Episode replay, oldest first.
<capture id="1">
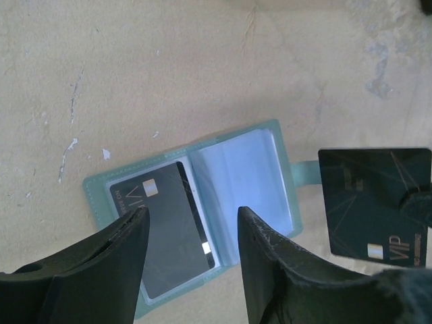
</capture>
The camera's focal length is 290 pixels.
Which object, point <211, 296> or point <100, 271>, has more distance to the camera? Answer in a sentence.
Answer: Of the pair point <211, 296> and point <100, 271>, the one farther out is point <211, 296>.
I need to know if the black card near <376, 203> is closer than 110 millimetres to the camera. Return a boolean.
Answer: False
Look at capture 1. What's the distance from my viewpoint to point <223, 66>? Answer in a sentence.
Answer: Point <223, 66> sits 229 millimetres from the camera.
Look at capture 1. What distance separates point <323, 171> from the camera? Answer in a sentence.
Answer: The camera sees point <323, 171> at a depth of 180 millimetres.
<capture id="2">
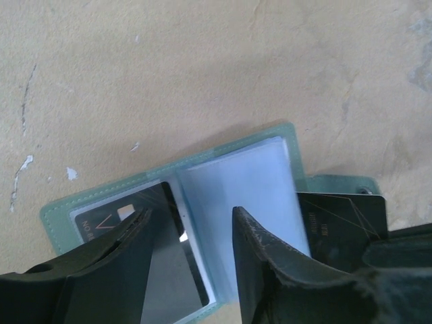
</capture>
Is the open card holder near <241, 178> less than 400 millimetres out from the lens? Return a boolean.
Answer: True
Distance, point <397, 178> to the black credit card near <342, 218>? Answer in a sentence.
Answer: Measured point to point, point <397, 178> and the black credit card near <342, 218> are 108 millimetres apart.
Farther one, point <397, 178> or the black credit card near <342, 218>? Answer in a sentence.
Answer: Between point <397, 178> and the black credit card near <342, 218>, the more distant from the lens is point <397, 178>.
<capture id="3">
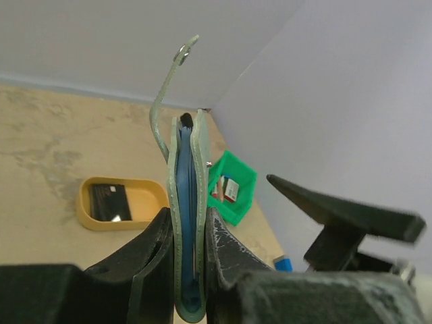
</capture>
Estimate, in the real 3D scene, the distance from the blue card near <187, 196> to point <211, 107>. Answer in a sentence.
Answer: distance from the blue card near <187, 196> to point <211, 107> is roughly 996 millimetres
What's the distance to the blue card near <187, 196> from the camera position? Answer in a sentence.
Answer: The blue card near <187, 196> is at a depth of 109 millimetres.
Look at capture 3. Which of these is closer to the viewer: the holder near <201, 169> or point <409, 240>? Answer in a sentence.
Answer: In the comparison between the holder near <201, 169> and point <409, 240>, the closer to the camera is the holder near <201, 169>.
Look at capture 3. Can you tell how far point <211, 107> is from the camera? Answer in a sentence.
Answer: Measured from the camera, point <211, 107> is 1081 millimetres away.
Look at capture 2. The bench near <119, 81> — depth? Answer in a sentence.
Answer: From the lens, the bench near <119, 81> is about 157 millimetres away.
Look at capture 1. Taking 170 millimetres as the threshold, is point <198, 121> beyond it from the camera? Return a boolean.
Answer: True
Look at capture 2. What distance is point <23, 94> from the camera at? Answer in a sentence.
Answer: Looking through the camera, point <23, 94> is about 141 millimetres away.
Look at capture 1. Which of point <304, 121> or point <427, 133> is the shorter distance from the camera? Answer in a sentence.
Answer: Checking point <304, 121> against point <427, 133>, the one with less depth is point <304, 121>.
